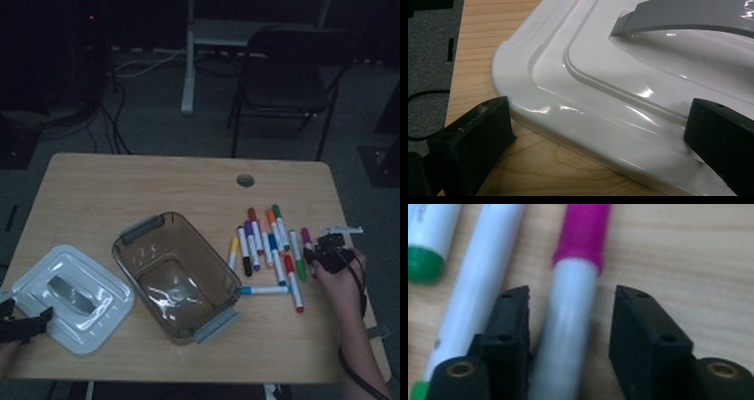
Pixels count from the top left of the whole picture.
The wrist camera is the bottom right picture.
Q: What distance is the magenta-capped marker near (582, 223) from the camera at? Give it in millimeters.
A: Maybe 119 millimeters.
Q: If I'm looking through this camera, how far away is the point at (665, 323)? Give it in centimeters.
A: Estimated at 7.9 centimeters.
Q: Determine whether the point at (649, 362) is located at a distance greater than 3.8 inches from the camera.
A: no
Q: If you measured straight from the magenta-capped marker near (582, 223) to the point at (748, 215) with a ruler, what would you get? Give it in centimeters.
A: 6.9 centimeters
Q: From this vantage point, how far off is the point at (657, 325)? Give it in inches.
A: Roughly 3.1 inches.
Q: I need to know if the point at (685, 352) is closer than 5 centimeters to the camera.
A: no
